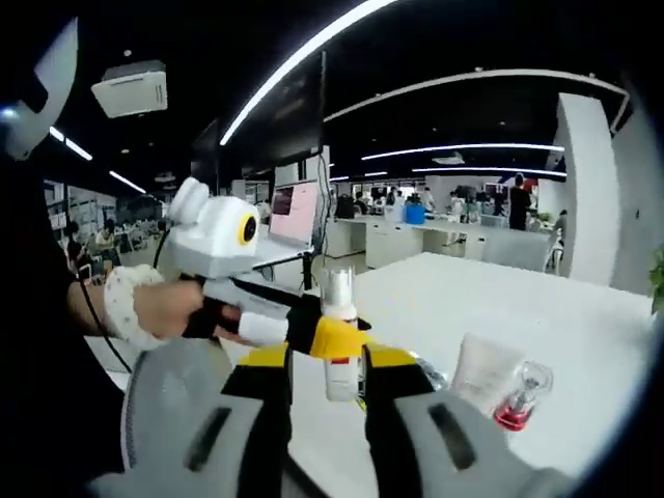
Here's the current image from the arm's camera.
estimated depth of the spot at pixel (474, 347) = 13.0 cm
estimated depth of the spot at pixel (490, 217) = 263.0 cm
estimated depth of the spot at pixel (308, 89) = 53.0 cm
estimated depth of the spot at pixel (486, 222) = 270.8 cm
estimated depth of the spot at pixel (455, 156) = 440.7 cm
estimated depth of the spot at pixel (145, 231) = 407.3 cm
